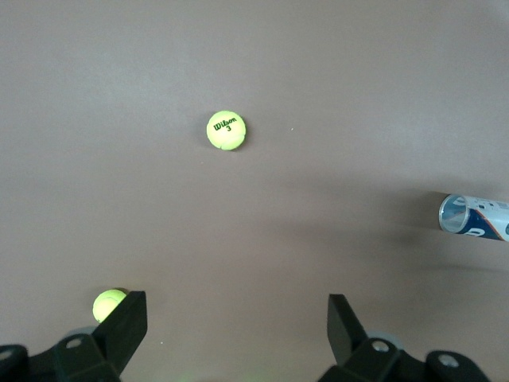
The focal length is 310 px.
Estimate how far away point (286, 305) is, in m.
0.66
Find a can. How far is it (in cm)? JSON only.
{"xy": [464, 215], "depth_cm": 53.9}
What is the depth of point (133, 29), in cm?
54.9
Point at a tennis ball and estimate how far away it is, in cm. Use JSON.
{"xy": [225, 126], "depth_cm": 52.3}
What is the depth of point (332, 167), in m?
0.60
